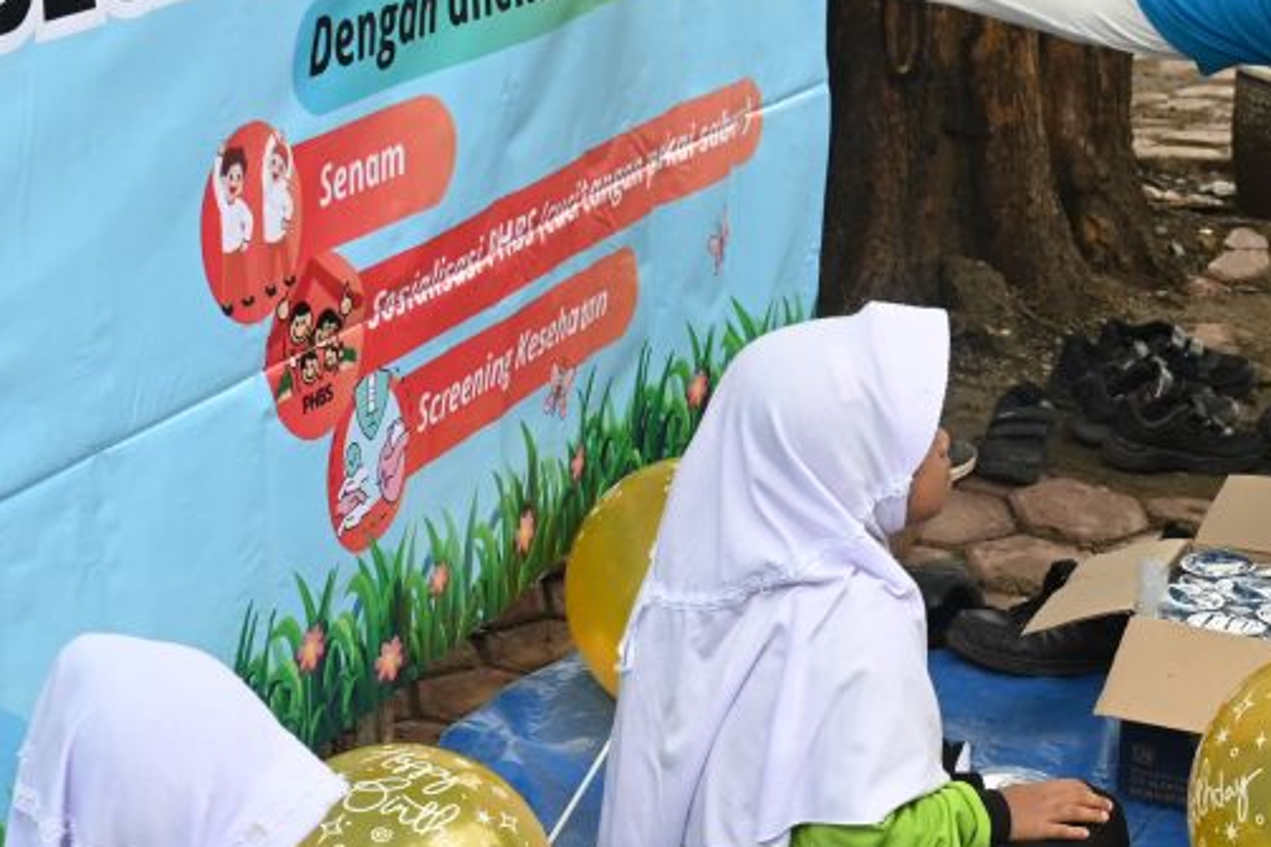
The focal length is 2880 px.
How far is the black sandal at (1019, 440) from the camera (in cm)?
604.3
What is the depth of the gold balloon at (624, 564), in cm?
455.5
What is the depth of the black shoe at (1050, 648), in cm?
494.9
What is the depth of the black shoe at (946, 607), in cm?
512.9
